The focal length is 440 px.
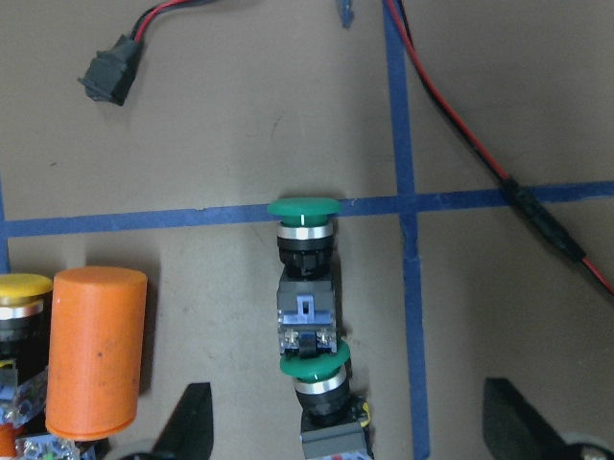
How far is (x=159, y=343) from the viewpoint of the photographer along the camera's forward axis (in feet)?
0.868

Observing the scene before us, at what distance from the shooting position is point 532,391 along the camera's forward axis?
0.254 m

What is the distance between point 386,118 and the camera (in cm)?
24.9

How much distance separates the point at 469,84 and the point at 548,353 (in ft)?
0.517

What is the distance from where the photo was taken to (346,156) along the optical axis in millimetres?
251

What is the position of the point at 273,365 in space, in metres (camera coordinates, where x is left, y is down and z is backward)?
(0.021, 0.079, -0.263)

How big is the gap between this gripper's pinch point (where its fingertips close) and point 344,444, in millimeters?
90

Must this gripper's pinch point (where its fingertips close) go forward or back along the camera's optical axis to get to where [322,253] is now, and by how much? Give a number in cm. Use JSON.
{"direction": "forward", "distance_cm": 6.4}

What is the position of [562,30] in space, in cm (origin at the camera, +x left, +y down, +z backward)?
(-13.8, -11.0, -24.1)

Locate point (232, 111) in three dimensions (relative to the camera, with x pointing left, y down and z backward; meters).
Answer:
(0.044, -0.068, -0.253)

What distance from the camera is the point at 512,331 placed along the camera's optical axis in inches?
9.94

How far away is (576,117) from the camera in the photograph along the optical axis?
9.56 inches

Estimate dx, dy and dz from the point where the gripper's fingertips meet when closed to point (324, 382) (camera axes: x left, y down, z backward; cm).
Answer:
(0.5, 2.0, -6.8)

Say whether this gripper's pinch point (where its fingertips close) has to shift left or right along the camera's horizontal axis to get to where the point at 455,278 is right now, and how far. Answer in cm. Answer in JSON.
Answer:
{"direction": "right", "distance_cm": 7.0}

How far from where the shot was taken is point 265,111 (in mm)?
252

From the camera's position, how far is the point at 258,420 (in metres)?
0.265

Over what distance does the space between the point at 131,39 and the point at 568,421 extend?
32.7 cm

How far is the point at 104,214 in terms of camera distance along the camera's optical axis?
0.855 feet

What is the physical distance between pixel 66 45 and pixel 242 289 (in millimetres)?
173

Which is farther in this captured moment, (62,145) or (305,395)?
(62,145)

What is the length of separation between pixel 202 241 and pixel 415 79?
0.152m

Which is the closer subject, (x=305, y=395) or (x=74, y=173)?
(x=305, y=395)

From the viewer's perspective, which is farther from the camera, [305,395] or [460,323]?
[460,323]

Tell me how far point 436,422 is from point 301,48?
0.748 feet

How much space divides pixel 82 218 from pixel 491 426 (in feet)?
0.777
